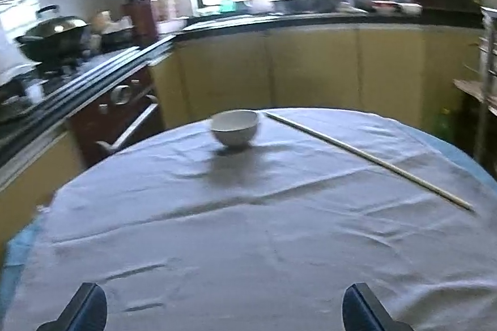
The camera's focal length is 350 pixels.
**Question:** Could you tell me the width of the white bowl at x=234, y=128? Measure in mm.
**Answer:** It measures about 102 mm.

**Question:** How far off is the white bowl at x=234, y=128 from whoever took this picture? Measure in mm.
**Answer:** Close to 735 mm.

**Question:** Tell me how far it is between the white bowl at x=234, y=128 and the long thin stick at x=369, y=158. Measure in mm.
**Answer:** It's about 289 mm.

